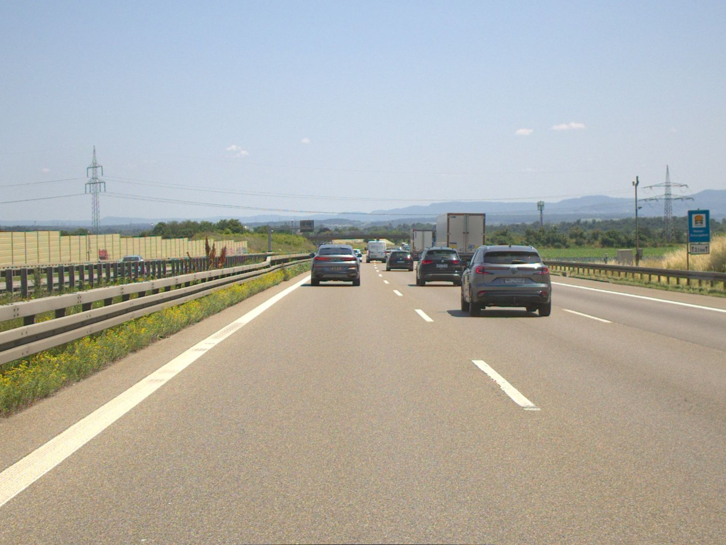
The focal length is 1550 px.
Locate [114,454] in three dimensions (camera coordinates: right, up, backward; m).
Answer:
(-1.79, -1.30, -11.18)

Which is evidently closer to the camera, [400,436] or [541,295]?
[400,436]

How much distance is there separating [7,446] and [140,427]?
4.82 feet

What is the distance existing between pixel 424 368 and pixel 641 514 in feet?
34.0

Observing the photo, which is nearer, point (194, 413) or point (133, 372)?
point (194, 413)

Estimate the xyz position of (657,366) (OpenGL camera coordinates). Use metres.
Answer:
(3.75, -1.19, -19.85)

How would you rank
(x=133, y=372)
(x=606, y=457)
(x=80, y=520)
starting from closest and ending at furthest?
(x=80, y=520) → (x=606, y=457) → (x=133, y=372)

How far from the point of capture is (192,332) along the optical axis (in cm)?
2606

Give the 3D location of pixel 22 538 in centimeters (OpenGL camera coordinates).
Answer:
(-174, -135, -795)

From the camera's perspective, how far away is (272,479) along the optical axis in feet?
33.2

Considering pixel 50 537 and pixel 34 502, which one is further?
pixel 34 502

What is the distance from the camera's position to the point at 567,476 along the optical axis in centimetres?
1039

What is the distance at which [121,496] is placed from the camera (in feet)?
30.7

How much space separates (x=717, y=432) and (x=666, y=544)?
5.09 m

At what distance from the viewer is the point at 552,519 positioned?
28.6 feet

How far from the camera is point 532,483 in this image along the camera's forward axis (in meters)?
9.98

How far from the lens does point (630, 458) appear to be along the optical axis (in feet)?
36.9

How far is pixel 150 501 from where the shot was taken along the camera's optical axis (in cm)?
919

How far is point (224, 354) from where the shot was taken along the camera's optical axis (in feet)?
69.4

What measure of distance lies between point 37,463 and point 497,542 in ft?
13.2

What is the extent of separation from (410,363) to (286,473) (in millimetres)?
9405

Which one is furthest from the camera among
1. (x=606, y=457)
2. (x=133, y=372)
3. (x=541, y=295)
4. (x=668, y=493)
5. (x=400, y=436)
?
(x=541, y=295)

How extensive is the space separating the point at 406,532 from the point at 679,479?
9.38 ft
